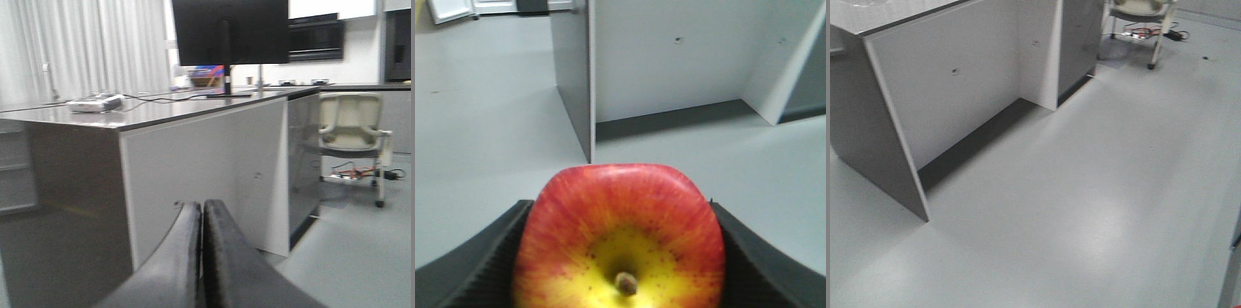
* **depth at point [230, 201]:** 2.02 meters
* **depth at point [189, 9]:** 1.68 meters
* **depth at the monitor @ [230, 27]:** 1.67 meters
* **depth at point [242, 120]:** 1.94 meters
